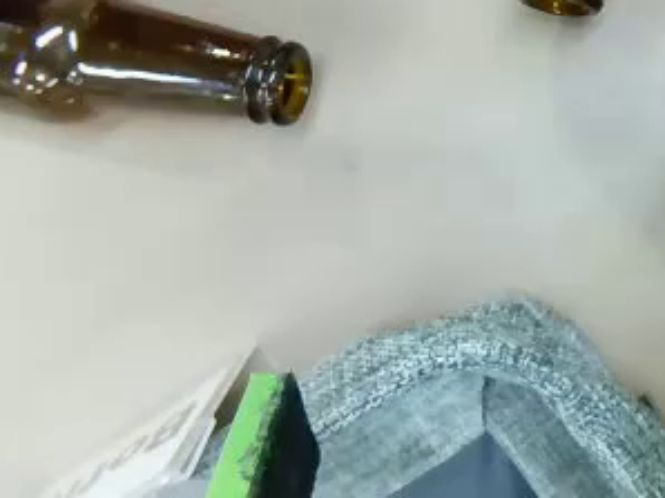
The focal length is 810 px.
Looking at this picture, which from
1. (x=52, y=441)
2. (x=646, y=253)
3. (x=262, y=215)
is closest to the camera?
(x=646, y=253)

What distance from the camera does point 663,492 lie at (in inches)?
6.57

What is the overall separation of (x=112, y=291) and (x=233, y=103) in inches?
3.81

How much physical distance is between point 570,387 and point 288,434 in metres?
0.072

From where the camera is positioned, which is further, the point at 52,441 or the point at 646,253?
the point at 52,441

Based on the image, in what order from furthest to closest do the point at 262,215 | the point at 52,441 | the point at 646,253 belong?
1. the point at 52,441
2. the point at 262,215
3. the point at 646,253

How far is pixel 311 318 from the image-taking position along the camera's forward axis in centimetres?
27.1

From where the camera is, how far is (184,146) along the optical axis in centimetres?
28.4

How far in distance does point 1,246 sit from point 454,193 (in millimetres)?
186

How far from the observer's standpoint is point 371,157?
0.261 meters

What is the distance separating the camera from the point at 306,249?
0.885 ft

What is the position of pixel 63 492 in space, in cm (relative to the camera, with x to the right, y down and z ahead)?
(-10.7, 9.5, 29.6)

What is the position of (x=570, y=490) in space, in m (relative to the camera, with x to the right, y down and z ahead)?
(0.071, 0.076, 0.236)

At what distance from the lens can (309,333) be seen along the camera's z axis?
271 millimetres

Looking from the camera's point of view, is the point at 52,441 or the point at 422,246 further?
the point at 52,441

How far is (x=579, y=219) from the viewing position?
24.0cm

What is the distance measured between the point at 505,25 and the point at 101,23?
0.130 metres

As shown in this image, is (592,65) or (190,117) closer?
(592,65)

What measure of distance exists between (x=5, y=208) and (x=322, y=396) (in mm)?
178

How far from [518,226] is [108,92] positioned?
13.8cm

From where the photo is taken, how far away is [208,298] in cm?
28.3

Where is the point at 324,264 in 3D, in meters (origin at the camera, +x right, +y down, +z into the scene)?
(-0.003, 0.005, 0.268)

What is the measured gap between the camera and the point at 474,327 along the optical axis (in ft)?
0.637
